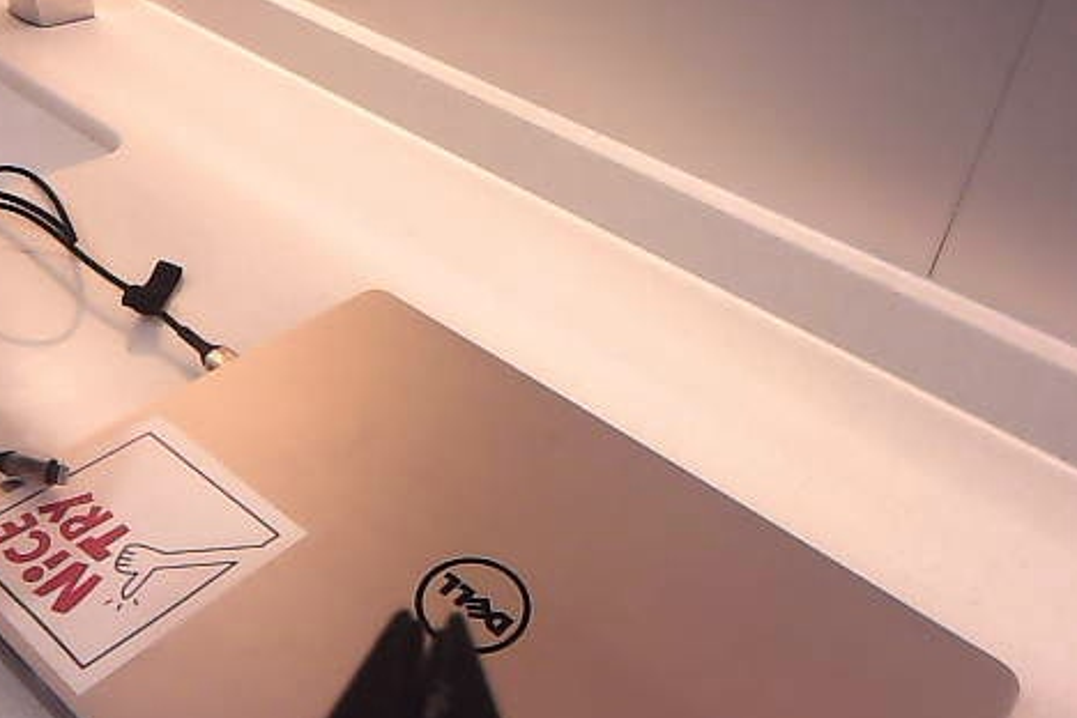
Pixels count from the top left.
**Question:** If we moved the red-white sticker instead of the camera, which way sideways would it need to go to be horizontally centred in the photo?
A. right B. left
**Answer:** A

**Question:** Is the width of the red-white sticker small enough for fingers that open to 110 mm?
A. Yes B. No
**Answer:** A

